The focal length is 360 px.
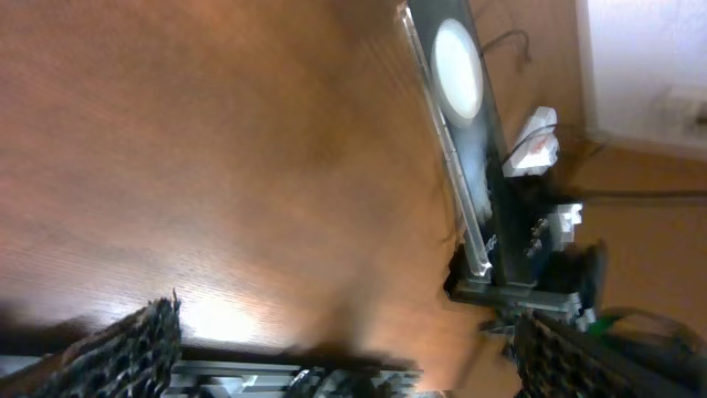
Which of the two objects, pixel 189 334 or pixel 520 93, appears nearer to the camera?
pixel 189 334

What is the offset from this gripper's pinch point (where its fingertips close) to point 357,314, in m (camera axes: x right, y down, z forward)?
(0.005, 0.121, 0.390)

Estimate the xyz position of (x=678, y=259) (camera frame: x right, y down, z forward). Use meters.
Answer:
(0.702, 0.129, 0.767)

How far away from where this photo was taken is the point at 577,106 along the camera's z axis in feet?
2.595

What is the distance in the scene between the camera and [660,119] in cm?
80.0

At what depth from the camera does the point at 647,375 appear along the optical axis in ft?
0.202

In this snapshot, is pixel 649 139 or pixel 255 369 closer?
pixel 255 369

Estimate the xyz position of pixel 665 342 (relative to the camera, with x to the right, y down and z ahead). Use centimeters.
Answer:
(21.0, 9.6, 24.0)

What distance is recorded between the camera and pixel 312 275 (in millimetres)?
401

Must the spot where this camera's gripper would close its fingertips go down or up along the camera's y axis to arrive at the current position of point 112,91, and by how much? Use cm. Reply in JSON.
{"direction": "up", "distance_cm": 10.2}

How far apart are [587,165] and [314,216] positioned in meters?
0.918

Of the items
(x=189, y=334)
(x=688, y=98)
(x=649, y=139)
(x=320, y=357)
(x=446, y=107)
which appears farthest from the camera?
(x=649, y=139)

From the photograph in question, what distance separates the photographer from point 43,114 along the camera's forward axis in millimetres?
205

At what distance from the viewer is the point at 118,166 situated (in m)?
0.239

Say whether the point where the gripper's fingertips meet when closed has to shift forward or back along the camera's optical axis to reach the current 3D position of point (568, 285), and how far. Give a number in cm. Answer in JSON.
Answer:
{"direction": "forward", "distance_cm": 13.2}

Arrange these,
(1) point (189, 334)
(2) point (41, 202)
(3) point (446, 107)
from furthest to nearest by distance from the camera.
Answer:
(1) point (189, 334) > (2) point (41, 202) > (3) point (446, 107)

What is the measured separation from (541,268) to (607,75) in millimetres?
748

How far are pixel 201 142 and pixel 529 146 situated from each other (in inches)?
22.36

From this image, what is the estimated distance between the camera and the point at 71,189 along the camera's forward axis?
8.88 inches

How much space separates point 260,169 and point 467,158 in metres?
0.181

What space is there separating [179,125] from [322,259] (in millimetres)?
209

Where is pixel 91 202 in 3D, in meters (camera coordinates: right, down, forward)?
(-0.174, 0.002, 0.235)

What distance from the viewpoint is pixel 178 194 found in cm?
27.2

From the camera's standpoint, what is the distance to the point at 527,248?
0.236 metres

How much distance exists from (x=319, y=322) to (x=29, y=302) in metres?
0.280

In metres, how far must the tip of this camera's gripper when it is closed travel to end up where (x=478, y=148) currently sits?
0.158

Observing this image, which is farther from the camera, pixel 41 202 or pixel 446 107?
pixel 41 202
